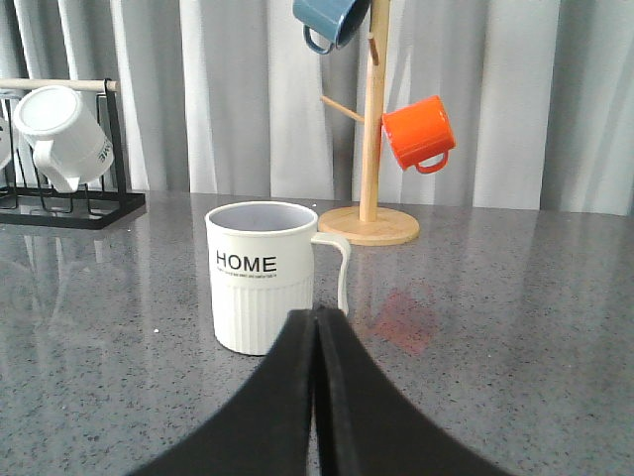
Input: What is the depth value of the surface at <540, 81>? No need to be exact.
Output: 66 centimeters.
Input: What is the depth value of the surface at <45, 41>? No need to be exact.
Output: 78 centimeters.
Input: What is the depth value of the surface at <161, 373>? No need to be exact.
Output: 34 centimeters.
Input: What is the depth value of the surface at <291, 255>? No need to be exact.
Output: 34 centimeters.
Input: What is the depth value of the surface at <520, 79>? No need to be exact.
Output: 67 centimeters.
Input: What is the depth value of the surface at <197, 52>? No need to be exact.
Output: 73 centimeters.
